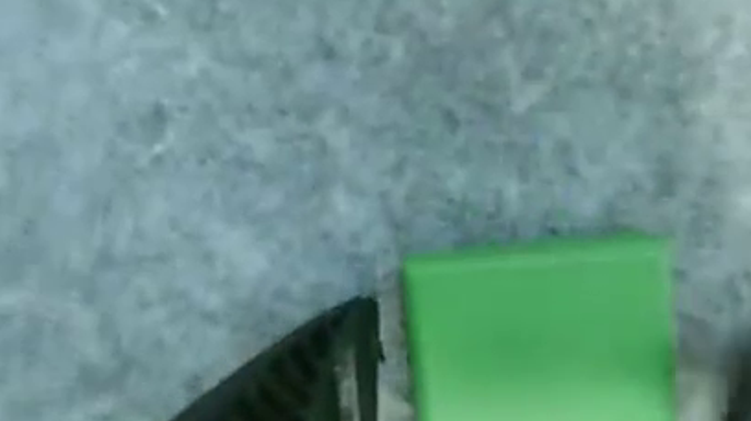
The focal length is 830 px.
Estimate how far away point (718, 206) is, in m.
0.12
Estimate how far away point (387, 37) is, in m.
0.11
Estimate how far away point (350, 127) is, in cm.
11.0
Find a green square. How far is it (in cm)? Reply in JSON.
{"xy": [543, 364], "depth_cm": 10.8}
